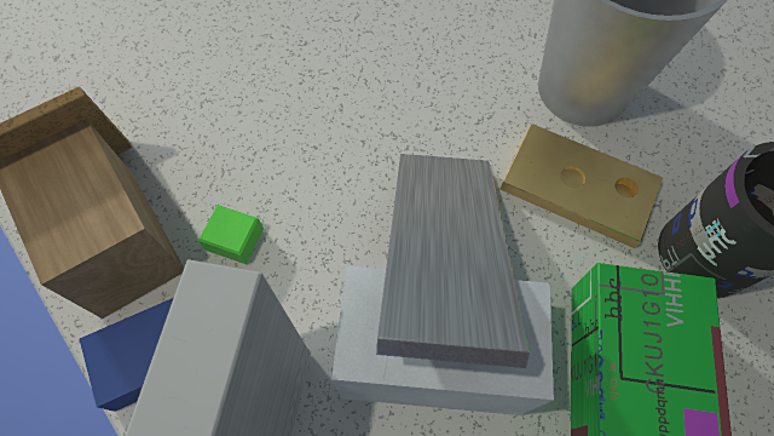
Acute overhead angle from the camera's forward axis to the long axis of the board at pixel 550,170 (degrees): 63 degrees
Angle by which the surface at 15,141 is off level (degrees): 72 degrees
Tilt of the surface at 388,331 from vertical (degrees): 55 degrees
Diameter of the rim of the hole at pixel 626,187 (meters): 0.014 m
